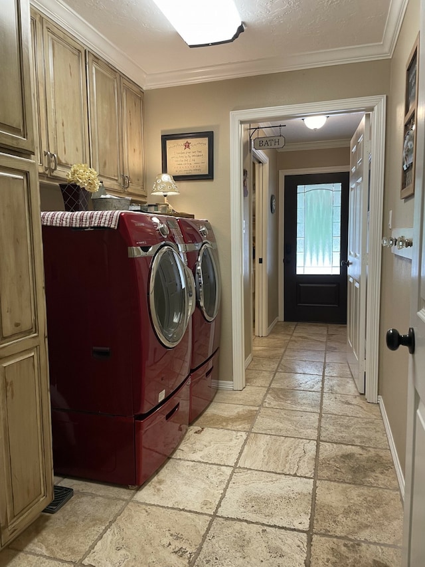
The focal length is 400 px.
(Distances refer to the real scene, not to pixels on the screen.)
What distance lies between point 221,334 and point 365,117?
6.41 feet

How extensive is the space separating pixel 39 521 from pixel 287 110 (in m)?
2.88

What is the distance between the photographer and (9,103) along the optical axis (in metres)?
1.44

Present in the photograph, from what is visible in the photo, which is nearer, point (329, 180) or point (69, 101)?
point (69, 101)

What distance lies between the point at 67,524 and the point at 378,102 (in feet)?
9.97

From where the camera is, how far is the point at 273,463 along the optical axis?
2.18 metres

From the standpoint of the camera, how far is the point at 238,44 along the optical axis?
2.62 metres

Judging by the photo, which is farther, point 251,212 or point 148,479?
point 251,212

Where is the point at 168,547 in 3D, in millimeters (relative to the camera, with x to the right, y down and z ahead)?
(-176, 1048, 1590)

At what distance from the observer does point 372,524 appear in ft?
5.57

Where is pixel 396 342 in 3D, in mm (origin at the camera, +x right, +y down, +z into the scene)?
(466, 149, 1012)

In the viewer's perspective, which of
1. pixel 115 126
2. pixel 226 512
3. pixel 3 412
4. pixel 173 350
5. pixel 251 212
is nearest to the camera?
pixel 3 412

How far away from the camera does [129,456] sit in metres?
1.94

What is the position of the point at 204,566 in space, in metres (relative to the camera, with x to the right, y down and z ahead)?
(-0.03, 1.05, 1.49)

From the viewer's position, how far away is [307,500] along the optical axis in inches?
73.4

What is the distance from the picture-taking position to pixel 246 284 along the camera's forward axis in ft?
11.4

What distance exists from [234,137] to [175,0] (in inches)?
43.1

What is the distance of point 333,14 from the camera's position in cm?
229

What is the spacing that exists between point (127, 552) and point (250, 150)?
10.9 feet

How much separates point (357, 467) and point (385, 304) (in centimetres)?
111

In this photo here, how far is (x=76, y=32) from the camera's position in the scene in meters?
2.31

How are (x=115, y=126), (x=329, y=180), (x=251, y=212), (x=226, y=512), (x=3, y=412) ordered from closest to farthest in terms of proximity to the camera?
(x=3, y=412) → (x=226, y=512) → (x=115, y=126) → (x=251, y=212) → (x=329, y=180)
